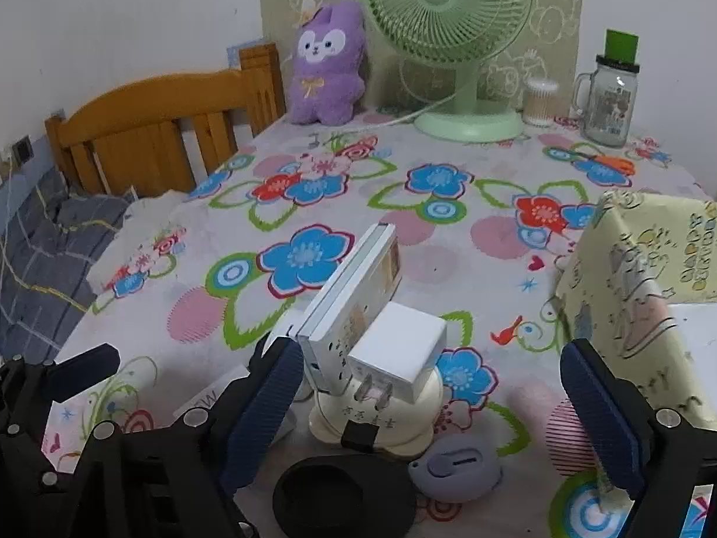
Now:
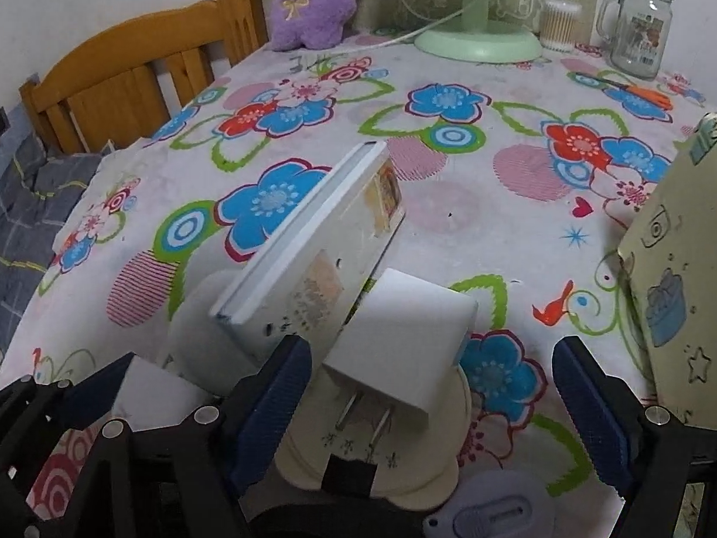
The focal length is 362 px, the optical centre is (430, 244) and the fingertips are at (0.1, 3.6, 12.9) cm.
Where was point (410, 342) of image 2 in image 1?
[403, 344]
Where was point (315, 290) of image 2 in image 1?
[353, 326]
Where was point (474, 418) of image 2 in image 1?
[445, 402]
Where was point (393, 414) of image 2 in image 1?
[390, 393]
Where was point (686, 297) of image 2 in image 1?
[592, 318]
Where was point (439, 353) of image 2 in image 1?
[421, 350]
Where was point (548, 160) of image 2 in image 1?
[514, 227]
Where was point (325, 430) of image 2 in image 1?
[345, 404]
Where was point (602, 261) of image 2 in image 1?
[547, 301]
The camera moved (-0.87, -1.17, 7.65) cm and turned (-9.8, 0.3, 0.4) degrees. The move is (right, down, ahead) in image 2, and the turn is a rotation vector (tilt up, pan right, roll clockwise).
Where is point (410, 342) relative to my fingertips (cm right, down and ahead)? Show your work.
Same point in image 1: (403, 344)
Lens distortion: small
Without the rotation = (403, 344) rotated by (9.8, -0.3, -0.4) degrees = (402, 280)
Parallax in y = 280 − 342 = -62 px
Pixels from centre = 280 − 244 = 36 px
Depth = (focal length × move down − pixels from centre × move ahead) / parallax = (362 × (-1.17) − 36 × 7.65) / (-62) = (-423.54 − 275.4) / (-62) = -698.94 / (-62) = 11.3 cm
Right of the camera = (x − centre x) × depth / focal length = (410 − 430) × 11.3 / 362 = -0.6 cm
Down from the camera = (y − centre y) × depth / focal length = (342 − 244) × 11.3 / 362 = 3.1 cm
From the fingertips = (right, down, depth) − fingertips = (-0.6, 3.1, 11.3) − (0.1, 3.6, 12.9) = (-0.7, -0.5, -1.6) cm
Between the fingers? yes
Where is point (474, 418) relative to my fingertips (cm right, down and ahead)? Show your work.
Same point in image 1: (445, 402)
Lens distortion: significant, but it mostly cancels in the depth
Without the rotation = (445, 402) rotated by (9.8, -0.3, -0.4) degrees = (443, 333)
Parallax in y = 333 − 418 = -85 px
Pixels from centre = 333 − 244 = 89 px
Depth = (focal length × move down − pixels from centre × move ahead) / parallax = (362 × (-1.17) − 89 × 7.65) / (-85) = (-423.54 − 680.85) / (-85) = -1104.39 / (-85) = 13.0 cm
Right of the camera ≈ 1.7 cm
Down from the camera ≈ 6.9 cm
From the fingertips = (right, down, depth) − fingertips = (1.7, 6.9, 13.0) − (0.1, 3.6, 12.9) = (1.6, 3.3, 0.1) cm
Between the fingers? no
